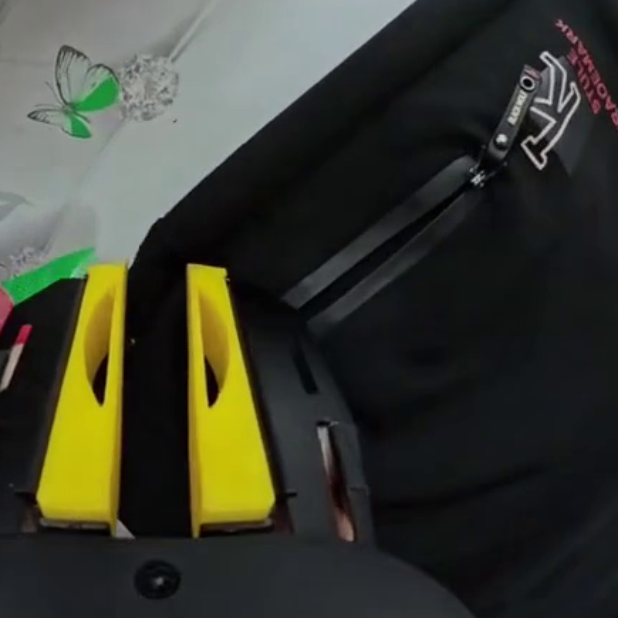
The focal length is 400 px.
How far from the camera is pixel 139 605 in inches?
1.68

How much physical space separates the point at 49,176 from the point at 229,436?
159 mm

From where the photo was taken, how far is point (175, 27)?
14.0cm

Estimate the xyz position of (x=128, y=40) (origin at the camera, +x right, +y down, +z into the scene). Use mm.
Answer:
(-73, -121, 140)

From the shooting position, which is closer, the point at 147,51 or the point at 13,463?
the point at 13,463

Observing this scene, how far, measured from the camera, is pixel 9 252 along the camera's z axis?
0.163 metres

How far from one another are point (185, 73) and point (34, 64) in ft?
0.268

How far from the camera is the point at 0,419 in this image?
0.060m

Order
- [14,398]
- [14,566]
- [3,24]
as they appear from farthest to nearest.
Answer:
[3,24] > [14,398] > [14,566]

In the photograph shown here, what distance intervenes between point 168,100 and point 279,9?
0.063 m

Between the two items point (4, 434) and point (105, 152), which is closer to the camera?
point (4, 434)

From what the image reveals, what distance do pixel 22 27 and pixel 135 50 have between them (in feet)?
0.234

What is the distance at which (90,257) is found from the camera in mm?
165

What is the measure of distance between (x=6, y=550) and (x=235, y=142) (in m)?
0.157

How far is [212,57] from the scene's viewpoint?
0.476ft

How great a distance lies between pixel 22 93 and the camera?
142mm

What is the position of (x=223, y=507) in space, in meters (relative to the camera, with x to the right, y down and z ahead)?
(-0.012, 0.034, 0.063)

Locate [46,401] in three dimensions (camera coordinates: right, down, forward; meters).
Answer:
(-0.050, 0.020, 0.066)

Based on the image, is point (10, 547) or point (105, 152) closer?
point (10, 547)

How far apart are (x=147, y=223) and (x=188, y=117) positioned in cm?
5.1

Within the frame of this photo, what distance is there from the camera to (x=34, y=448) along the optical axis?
0.058 m

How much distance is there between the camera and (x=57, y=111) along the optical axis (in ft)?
0.479

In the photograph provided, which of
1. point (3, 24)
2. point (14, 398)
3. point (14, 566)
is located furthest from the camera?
point (3, 24)
